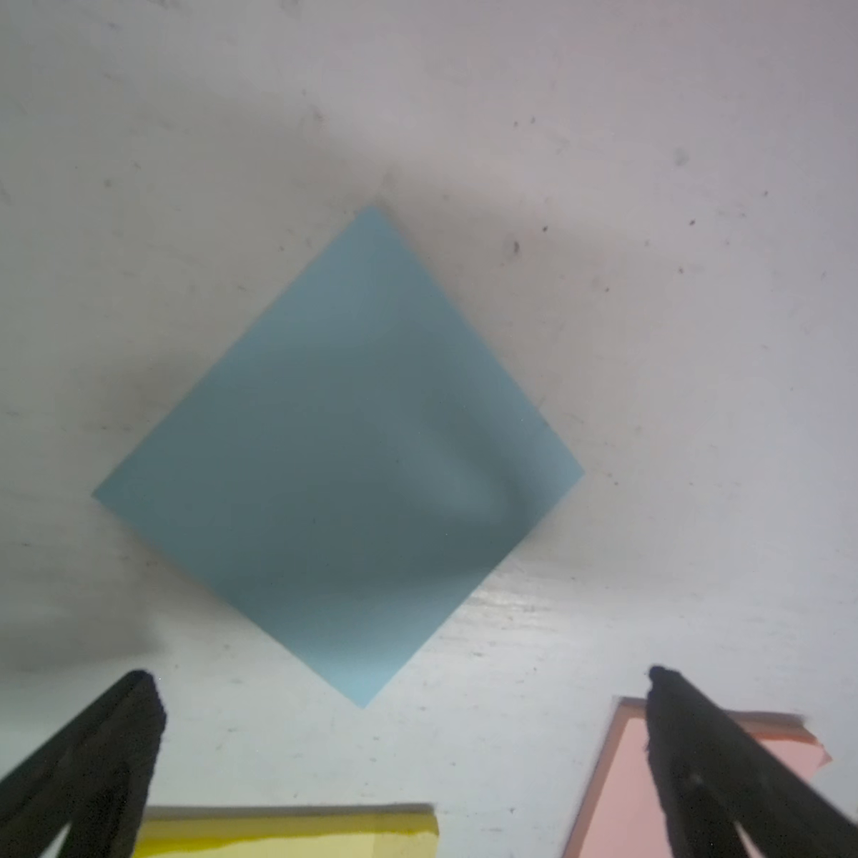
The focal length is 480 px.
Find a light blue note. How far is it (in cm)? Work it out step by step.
Position in the image: (337, 460)
Endpoints: (227, 602), (478, 337)
Span in pixels = √((478 - 227)² + (602 - 337)²) = 365 px
Actual span ≈ 8.0 cm
Depth = focal length × actual span / span in pixels = 480 × 8.0 / 365 = 10.5 cm
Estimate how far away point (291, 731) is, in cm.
12.0
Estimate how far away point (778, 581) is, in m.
0.143
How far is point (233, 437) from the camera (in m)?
0.102
